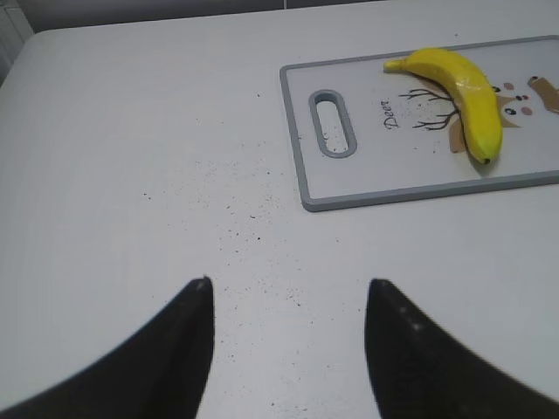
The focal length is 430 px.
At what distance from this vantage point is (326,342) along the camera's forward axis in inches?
13.01

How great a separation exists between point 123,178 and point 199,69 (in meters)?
0.193

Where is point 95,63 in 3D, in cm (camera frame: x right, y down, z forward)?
(-25.0, -17.8, 57.9)

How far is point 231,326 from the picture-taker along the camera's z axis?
13.49 inches

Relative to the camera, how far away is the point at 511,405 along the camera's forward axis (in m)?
0.064

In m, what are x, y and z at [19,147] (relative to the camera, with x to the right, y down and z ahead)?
(-0.293, -0.055, 0.484)

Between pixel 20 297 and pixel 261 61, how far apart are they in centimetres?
38.0

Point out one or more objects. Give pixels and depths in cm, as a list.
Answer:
- glossy yellow plastic banana [463, 92]: 45.3 cm
- grey-rimmed white cutting board [367, 188]: 41.4 cm
- speckled white table [132, 132]: 49.1 cm

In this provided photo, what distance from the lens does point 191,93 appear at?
528 mm

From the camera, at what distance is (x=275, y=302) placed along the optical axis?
1.157ft

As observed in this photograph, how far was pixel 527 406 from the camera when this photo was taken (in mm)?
64

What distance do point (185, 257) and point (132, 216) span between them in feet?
0.247

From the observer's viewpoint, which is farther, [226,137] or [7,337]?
[226,137]

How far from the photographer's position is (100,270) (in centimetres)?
38.0

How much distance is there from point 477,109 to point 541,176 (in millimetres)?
88

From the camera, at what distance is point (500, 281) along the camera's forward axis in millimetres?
355

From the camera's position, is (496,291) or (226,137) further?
(226,137)

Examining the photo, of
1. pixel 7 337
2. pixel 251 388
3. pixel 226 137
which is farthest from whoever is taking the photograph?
pixel 226 137
